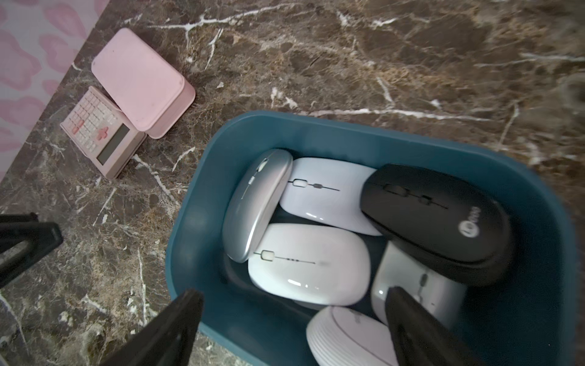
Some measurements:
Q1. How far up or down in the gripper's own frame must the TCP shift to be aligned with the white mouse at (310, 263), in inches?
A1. down: 1.6

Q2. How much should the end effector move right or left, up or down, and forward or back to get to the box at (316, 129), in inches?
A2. right: 0.8 / up: 1.9 / forward: 4.4

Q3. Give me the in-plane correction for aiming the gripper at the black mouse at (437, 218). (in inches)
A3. right: 3.8 / up: 0.3

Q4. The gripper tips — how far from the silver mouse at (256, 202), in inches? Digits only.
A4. 4.1

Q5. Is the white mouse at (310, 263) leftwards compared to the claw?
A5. no

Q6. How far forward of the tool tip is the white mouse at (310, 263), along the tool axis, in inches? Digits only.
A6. 2.4

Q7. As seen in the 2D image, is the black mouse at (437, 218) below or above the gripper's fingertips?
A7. above

